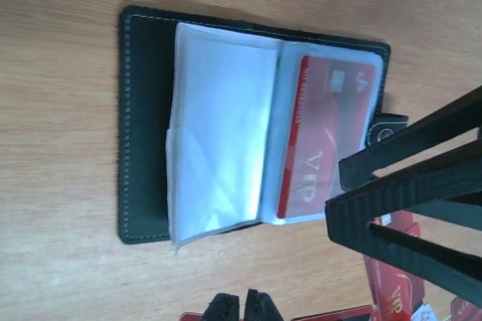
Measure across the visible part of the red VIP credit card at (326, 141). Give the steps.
Physical span ≈ 8.3 cm
Edges: (316, 212), (339, 61)
Span in pixels = sqrt((339 - 316)^2 + (212 - 61)^2) = 153 px
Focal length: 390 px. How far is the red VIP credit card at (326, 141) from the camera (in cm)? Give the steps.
Distance = focal length * physical span / span in pixels = 390 * 8.3 / 153 = 21.2 cm
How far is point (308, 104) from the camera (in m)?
0.196
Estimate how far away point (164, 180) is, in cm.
18.2
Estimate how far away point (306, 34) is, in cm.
19.7
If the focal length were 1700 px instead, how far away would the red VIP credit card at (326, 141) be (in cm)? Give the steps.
Distance = focal length * physical span / span in pixels = 1700 * 8.3 / 153 = 92.2 cm
